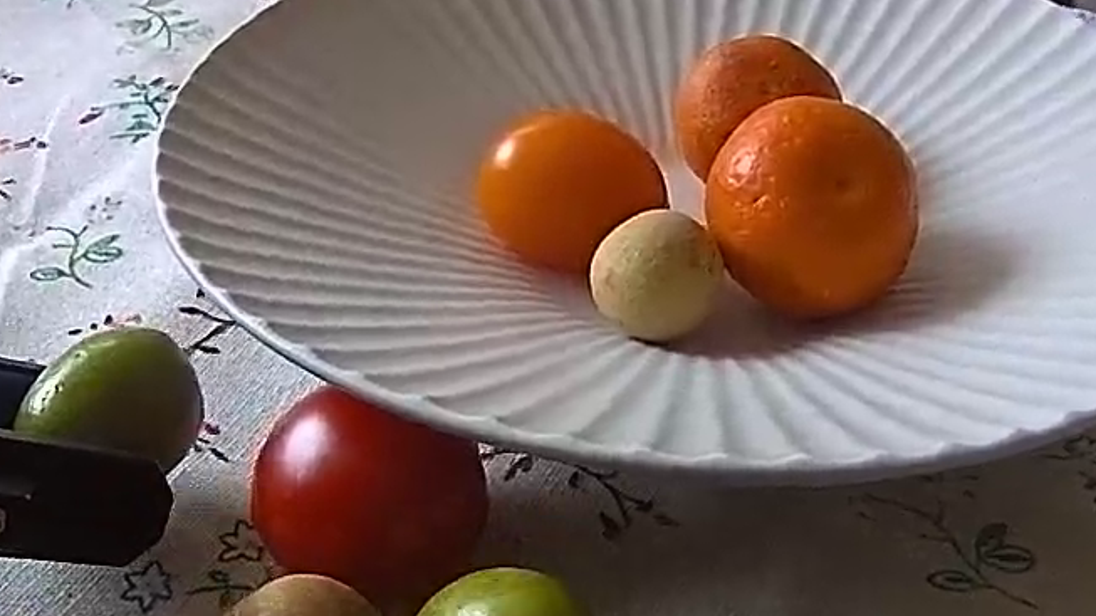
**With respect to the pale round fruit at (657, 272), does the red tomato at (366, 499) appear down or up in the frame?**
down

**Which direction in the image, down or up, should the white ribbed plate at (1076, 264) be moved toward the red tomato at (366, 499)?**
down

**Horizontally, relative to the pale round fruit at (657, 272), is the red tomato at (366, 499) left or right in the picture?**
left

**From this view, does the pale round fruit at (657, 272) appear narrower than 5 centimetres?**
yes

